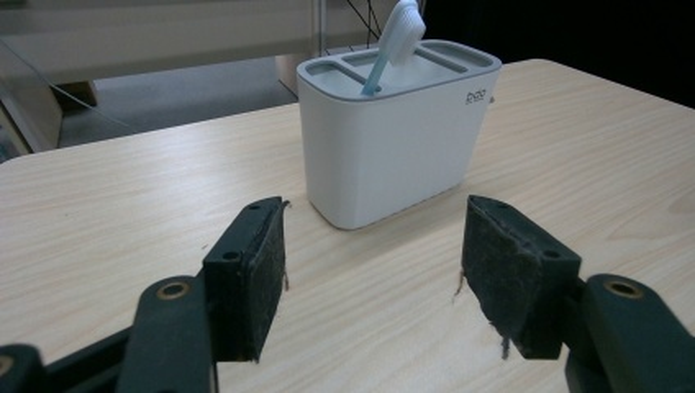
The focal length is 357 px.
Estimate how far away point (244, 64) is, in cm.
247.1
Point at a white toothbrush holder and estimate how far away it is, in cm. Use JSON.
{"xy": [394, 135], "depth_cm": 23.3}
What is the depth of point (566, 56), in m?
1.117
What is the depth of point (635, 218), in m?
0.303
